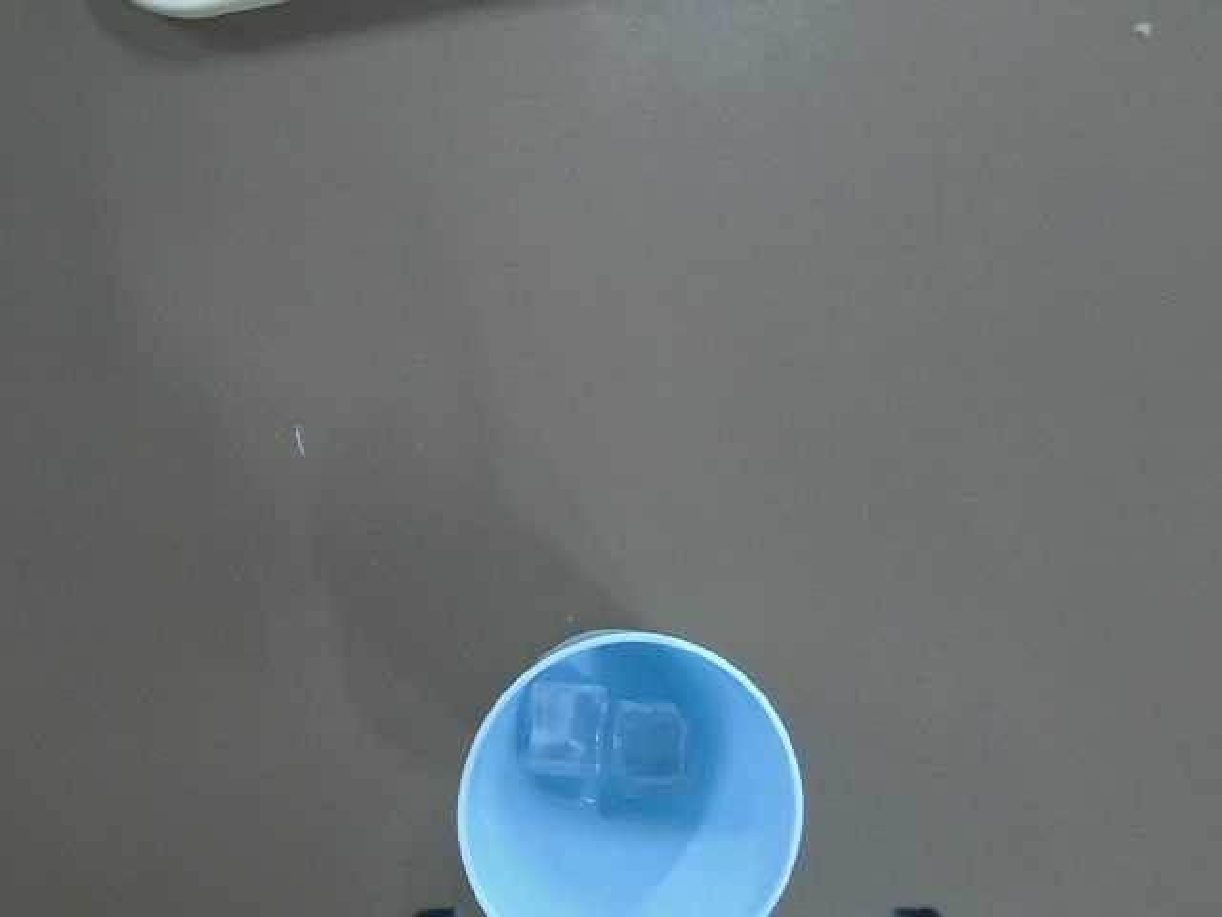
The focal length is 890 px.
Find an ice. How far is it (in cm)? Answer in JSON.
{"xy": [566, 711], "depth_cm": 26.3}
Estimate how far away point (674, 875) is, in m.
0.242
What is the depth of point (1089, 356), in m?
0.304
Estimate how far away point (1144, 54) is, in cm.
31.1
